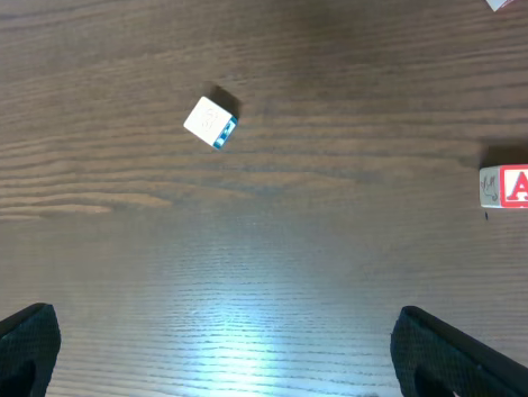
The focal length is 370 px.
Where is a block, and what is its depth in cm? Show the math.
Location: (210, 122)
Edges: (192, 110), (229, 135)
Size in the image = √((229 − 192)² + (135 − 110)²) = 45 px
True size ≈ 3.7 cm
Depth = focal length × true size ÷ size in the image = 370 × 3.7 ÷ 45 = 30.4 cm
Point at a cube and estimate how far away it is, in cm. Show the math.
Location: (512, 183)
Edges: (514, 165), (514, 207)
Size in the image = 207 − 165 = 42 px
True size ≈ 2.9 cm
Depth = focal length × true size ÷ size in the image = 370 × 2.9 ÷ 42 = 25.5 cm
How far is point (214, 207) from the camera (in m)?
0.33
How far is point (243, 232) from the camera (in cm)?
32.2
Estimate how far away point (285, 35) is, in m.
0.31
